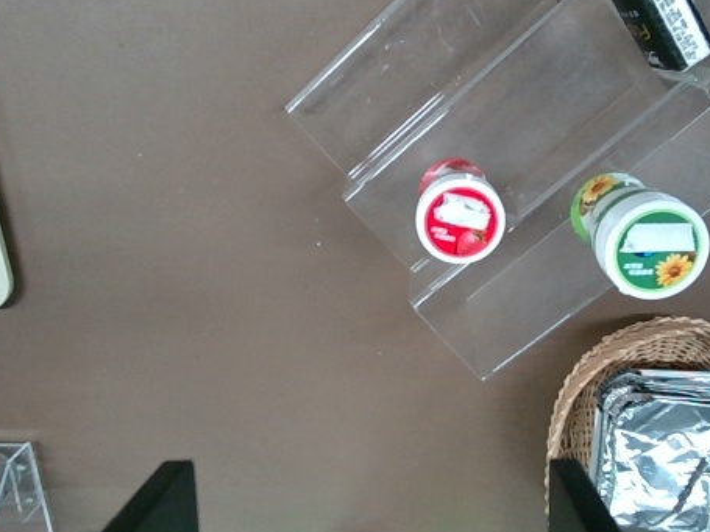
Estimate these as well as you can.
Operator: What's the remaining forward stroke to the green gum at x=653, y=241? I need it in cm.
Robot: 15.8 centimetres
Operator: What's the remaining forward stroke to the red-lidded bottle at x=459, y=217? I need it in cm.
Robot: 22.0 centimetres
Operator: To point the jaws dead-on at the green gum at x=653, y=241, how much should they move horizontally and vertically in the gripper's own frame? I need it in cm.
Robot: 13.1 centimetres to the right and 4.2 centimetres up
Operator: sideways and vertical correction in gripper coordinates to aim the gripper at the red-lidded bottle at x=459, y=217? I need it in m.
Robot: 0.037 metres to the right and 0.049 metres up
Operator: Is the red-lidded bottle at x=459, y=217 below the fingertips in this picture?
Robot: no
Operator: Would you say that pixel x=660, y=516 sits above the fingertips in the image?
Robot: no
